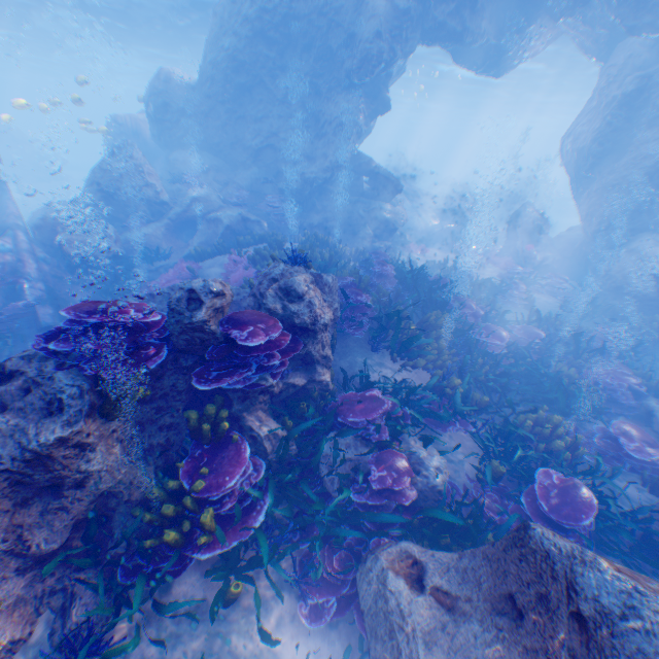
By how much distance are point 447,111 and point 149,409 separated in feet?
218

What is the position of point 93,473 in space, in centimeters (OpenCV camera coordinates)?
(-276, 168, 385)

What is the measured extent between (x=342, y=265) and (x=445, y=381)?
5.13 m

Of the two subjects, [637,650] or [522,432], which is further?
[522,432]

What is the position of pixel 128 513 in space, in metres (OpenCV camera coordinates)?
(-2.57, 2.35, 4.21)

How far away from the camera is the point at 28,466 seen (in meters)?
3.42

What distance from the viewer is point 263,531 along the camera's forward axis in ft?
14.5

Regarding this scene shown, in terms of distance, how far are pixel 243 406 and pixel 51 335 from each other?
2691 mm

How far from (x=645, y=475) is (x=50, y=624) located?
9.82m

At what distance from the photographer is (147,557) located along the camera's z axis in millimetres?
3939

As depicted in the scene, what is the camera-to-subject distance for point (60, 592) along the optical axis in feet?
12.0

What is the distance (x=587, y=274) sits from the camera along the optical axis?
1734 centimetres

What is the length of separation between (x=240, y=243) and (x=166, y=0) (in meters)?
19.0

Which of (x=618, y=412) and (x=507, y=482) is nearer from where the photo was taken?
(x=507, y=482)

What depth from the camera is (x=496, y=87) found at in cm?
3494

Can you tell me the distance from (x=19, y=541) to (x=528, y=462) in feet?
25.7

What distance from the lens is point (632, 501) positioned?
6273 mm

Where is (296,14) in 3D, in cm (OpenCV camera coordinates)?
(-142, -1338, 1402)

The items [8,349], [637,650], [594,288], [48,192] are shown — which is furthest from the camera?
[48,192]

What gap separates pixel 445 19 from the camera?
43.0ft

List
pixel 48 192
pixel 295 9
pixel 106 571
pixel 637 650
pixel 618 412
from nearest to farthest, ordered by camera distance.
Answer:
pixel 637 650
pixel 106 571
pixel 618 412
pixel 295 9
pixel 48 192

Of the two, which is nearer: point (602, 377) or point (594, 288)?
point (602, 377)

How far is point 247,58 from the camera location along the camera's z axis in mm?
15102
